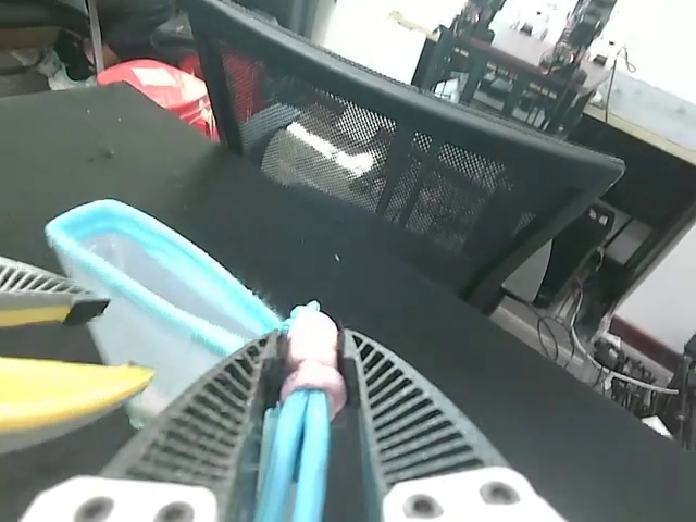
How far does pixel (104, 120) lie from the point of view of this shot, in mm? Approximately 596mm.
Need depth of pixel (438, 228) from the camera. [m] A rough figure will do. Maybe 0.53m.
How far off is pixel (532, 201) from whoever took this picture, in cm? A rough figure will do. Depth: 46cm.
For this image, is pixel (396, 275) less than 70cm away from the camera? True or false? True.
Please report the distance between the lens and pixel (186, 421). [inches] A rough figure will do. Around 4in.
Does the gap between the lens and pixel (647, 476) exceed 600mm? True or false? False.
